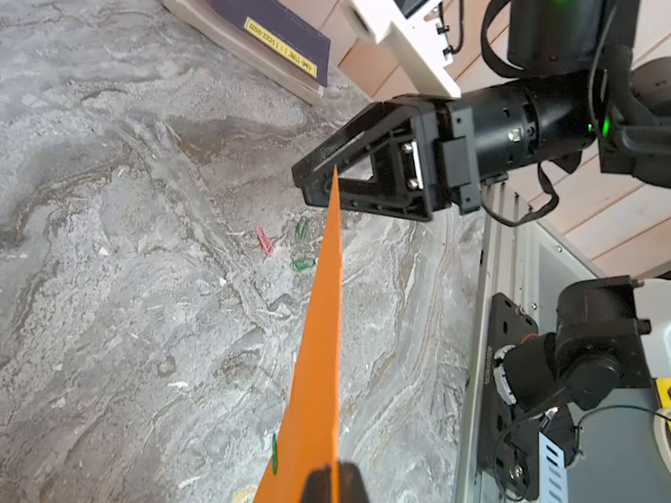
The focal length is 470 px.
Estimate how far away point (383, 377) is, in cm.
39.9
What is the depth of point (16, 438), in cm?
24.6
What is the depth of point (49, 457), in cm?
25.0
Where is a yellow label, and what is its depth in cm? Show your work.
Position in the image: (254, 29)
Edge pixels: (245, 22), (317, 73)
Size in pixels = √((317 − 245)² + (73 − 22)²) = 88 px
Physical size ≈ 9.0 cm
Distance = focal length × physical size / size in pixels = 470 × 9.0 / 88 = 48.1 cm
